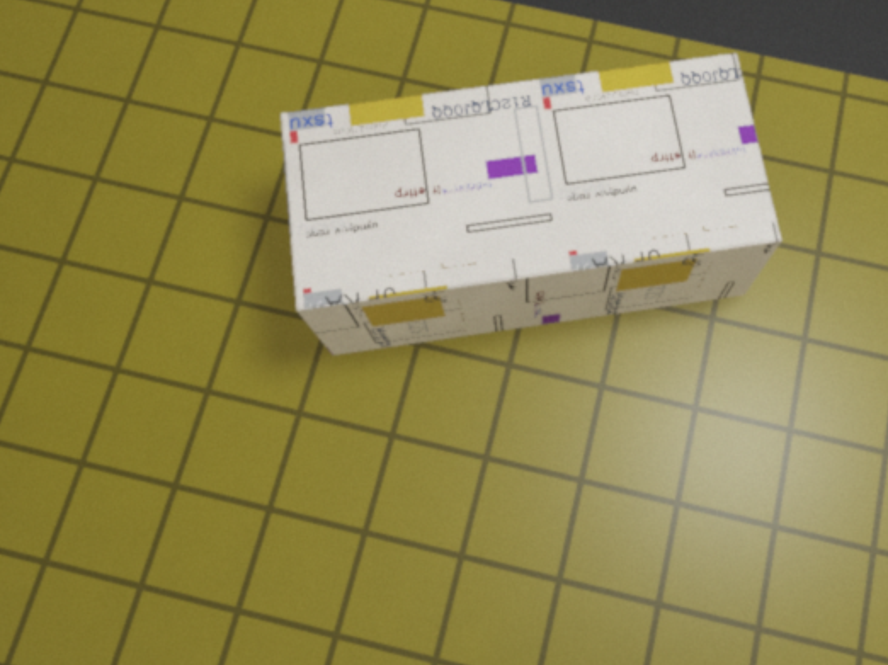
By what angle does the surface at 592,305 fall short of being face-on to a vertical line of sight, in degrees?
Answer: 90 degrees
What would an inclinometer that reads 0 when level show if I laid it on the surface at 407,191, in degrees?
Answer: 0 degrees
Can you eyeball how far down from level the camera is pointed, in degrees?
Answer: 74 degrees
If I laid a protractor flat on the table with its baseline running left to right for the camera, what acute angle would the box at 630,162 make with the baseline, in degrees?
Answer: 7 degrees
